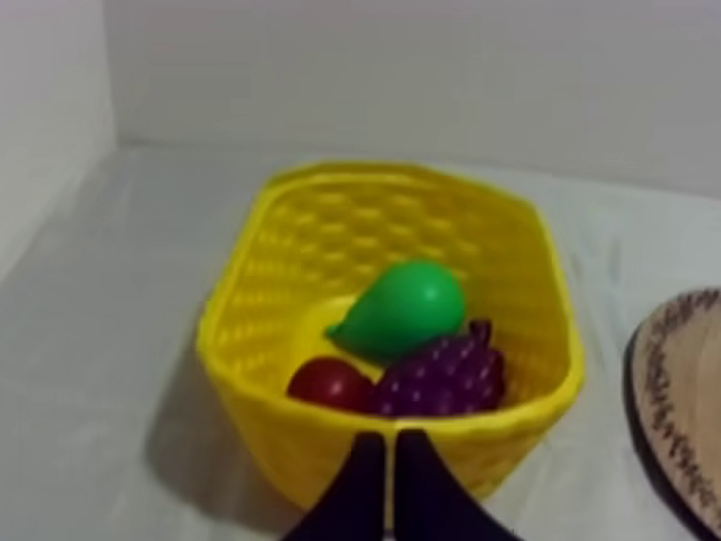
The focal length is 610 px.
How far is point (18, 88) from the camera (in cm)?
46.6
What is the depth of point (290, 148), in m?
0.687
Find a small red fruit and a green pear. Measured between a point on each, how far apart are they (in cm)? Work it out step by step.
Small red fruit: at (328, 383), depth ≈ 33.5 cm
Green pear: at (402, 309), depth ≈ 38.8 cm
Difference across the image ≈ 5.9 cm
Depth difference = 38.8 - 33.5 = 5.3 cm
Total distance = √(difference across the image² + depth difference²) = √(5.9² + 5.3²) = 7.9 cm
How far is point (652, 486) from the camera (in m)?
0.337
